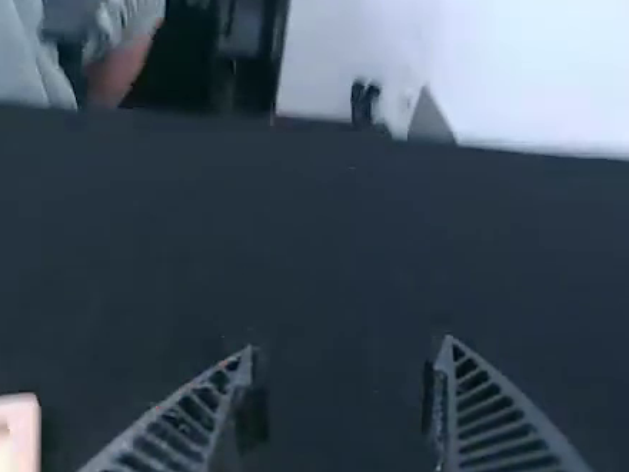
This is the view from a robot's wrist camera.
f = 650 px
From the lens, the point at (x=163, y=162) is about 0.426 meters away.
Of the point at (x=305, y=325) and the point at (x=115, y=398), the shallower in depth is the point at (x=115, y=398).
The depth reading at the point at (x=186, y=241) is 0.370 meters.
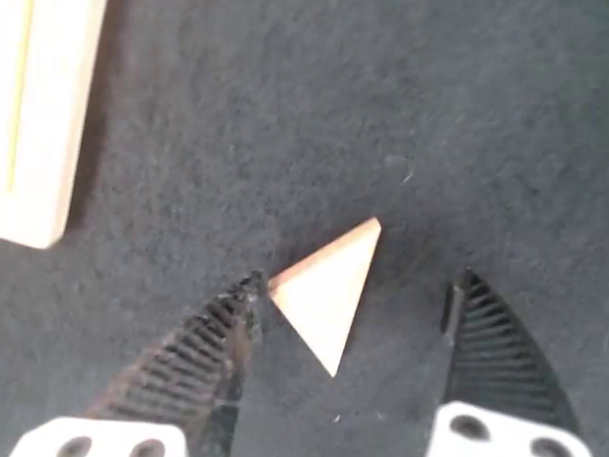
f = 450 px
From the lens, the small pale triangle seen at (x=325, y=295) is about 0.123 meters away.
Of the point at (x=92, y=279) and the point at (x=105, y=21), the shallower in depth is the point at (x=105, y=21).
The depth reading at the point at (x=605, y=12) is 0.101 meters.
